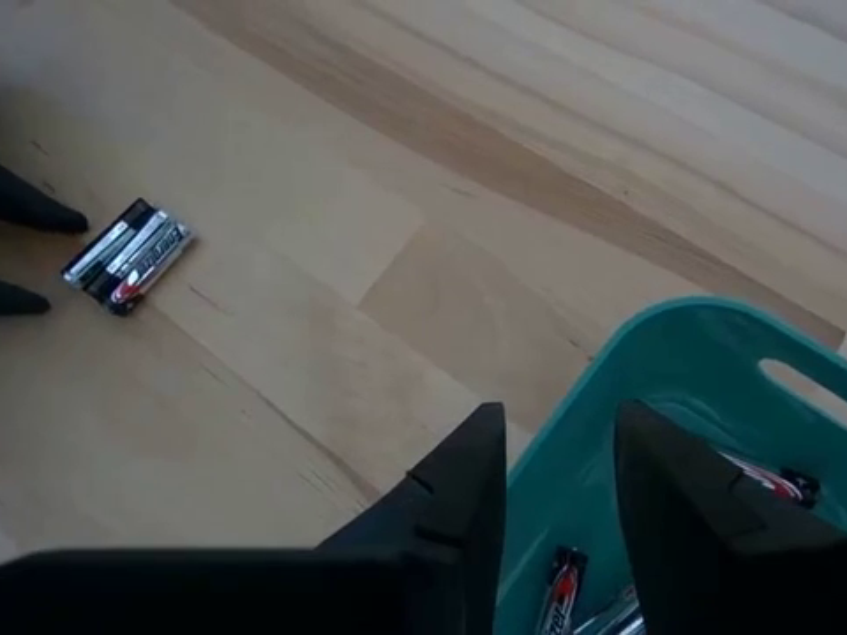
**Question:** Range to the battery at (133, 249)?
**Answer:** Around 0.227 metres.

